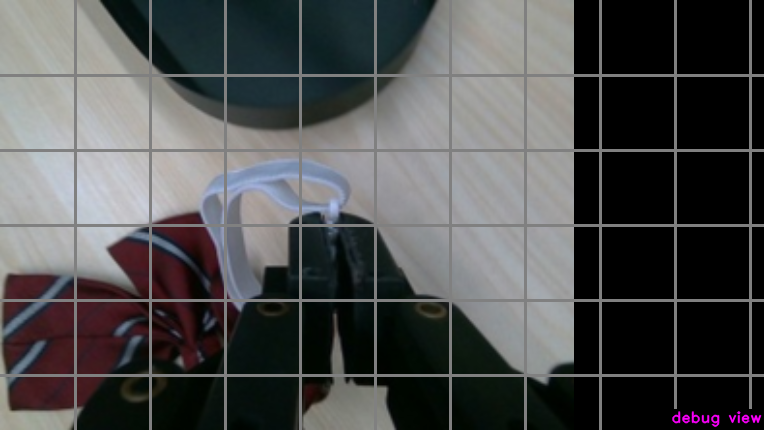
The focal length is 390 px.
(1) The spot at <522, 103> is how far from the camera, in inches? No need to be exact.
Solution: 7
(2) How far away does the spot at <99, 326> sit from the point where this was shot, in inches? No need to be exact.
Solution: 7
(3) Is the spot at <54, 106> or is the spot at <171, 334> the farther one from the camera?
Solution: spot at <54, 106>
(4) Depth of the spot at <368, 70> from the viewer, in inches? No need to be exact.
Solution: 8
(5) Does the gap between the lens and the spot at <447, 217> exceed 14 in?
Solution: No.
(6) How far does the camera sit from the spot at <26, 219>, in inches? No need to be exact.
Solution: 8
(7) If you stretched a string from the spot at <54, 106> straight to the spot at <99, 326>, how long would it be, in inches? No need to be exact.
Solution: 5
